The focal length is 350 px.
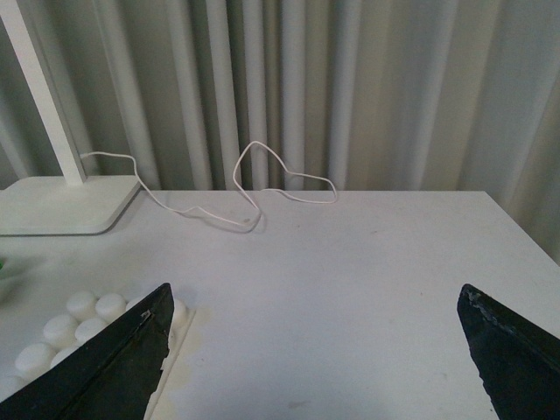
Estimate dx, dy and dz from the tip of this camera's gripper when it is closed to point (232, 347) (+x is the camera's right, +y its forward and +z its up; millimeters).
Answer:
(-53, 226, -103)

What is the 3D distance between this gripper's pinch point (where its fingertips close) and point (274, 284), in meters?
0.30

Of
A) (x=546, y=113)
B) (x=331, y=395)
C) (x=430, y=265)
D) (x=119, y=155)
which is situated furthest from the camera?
(x=119, y=155)

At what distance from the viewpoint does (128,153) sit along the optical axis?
0.63 meters

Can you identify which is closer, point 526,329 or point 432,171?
point 526,329

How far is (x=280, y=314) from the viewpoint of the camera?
1.182ft

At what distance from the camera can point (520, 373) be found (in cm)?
7.7

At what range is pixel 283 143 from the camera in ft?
1.89

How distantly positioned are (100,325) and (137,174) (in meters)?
0.36

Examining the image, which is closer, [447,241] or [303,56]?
[447,241]

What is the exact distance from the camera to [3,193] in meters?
0.56

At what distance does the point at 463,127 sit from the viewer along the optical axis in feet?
1.89

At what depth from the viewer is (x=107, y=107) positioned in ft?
1.94

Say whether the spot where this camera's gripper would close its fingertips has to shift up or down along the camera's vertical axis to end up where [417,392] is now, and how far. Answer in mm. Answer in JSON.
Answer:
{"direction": "down", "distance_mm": 124}

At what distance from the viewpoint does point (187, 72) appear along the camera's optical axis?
0.53 metres

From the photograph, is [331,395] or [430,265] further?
[430,265]

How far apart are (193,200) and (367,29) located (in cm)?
36.9

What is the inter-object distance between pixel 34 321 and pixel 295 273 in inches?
11.07

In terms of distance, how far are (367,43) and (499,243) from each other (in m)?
0.34

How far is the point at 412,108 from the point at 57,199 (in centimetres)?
58.3

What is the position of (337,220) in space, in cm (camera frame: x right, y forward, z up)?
(8.3, 51.1, -1.0)

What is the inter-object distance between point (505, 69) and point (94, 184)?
26.68 inches

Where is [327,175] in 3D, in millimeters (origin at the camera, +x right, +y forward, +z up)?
(84, 618, 69)

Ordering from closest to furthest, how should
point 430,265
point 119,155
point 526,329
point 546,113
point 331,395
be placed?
point 526,329, point 331,395, point 430,265, point 546,113, point 119,155

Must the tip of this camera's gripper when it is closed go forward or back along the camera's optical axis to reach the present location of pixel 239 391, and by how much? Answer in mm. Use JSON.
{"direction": "forward", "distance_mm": 189}

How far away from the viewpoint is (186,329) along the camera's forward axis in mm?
345

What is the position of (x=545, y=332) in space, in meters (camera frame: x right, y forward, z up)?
(0.060, 0.078, -0.027)
